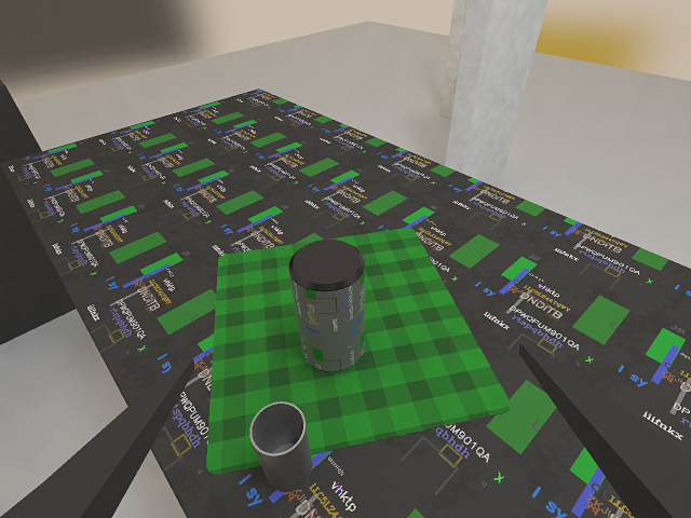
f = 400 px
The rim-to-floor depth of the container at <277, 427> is 6 cm.
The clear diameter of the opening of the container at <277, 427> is 4 cm.
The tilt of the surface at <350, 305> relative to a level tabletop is 90°.
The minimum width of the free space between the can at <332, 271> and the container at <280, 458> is 7 cm.
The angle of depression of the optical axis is 41°.
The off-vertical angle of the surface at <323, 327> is 0°.
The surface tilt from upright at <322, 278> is 88°.
